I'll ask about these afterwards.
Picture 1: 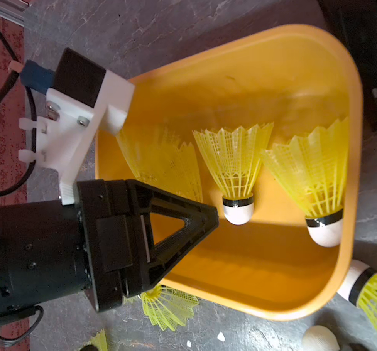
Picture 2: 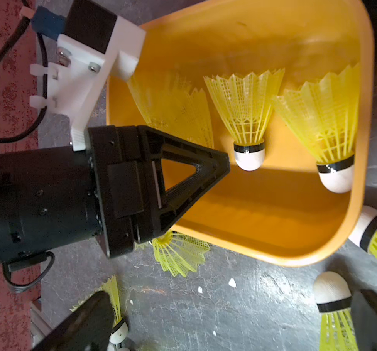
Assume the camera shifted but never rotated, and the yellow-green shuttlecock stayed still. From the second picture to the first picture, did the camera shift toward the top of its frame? yes
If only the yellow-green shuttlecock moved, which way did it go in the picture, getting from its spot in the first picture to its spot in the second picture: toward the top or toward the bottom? toward the top
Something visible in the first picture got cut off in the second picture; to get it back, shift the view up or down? up
